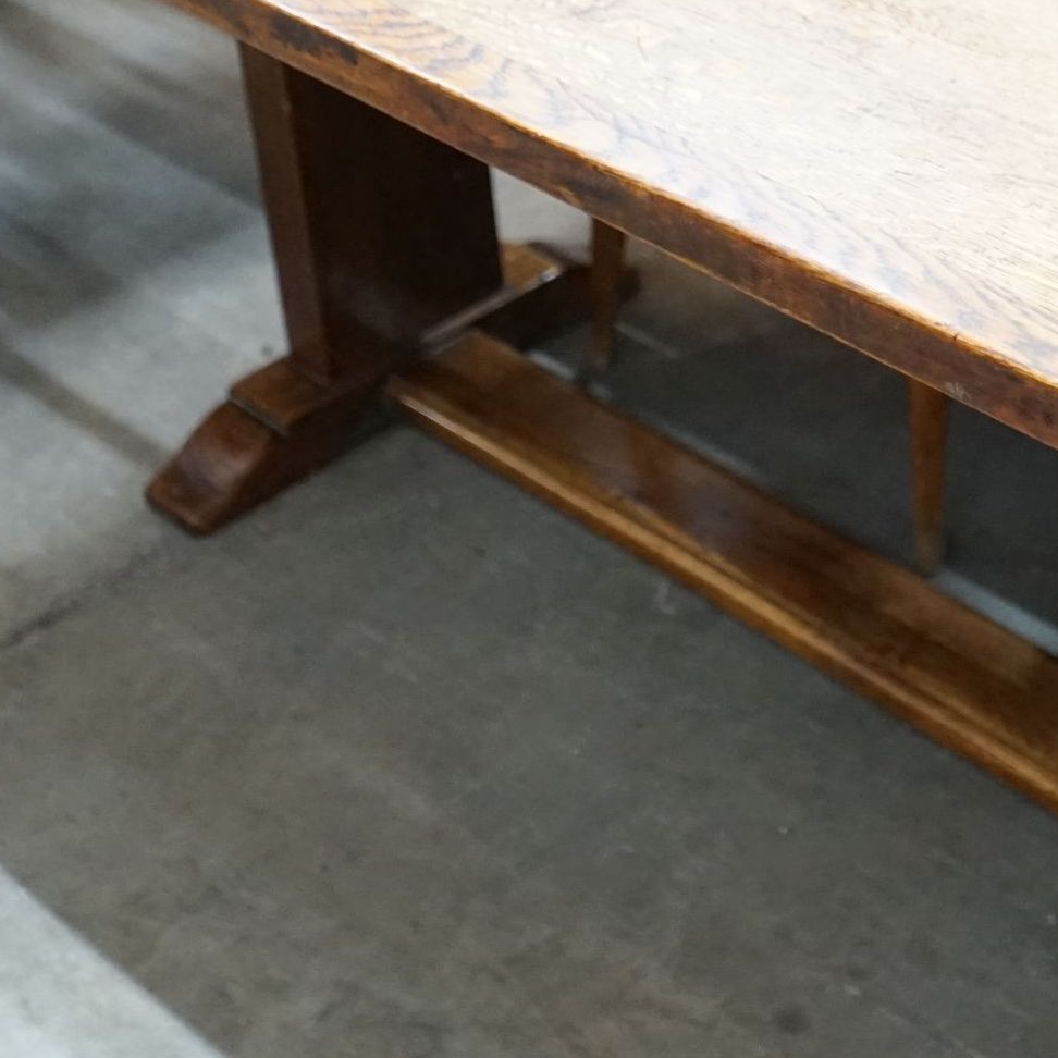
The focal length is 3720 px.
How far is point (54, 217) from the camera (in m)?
3.285
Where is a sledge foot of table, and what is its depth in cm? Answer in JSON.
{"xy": [343, 405], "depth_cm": 291.5}
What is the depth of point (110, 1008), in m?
2.457
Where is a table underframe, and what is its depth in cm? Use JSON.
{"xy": [1030, 706], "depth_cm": 259.1}
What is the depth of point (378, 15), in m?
1.990
